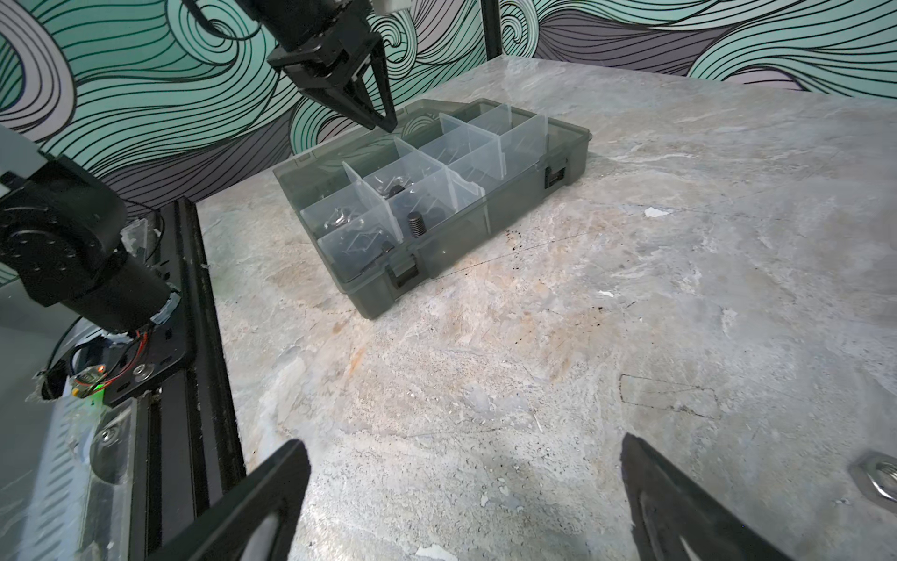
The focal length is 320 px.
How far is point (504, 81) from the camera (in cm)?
63.7
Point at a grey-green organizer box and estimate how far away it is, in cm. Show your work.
Position in the image: (471, 162)
Opposite edges: (315, 247), (542, 115)
Span in the image = √((542 − 315)² + (247 − 115)²) = 263 px
Real span ≈ 28.3 cm
Distance from the camera = focal length × real span ÷ span in the image = 320 × 28.3 ÷ 263 = 34.4 cm
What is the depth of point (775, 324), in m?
0.217
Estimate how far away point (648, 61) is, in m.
0.546
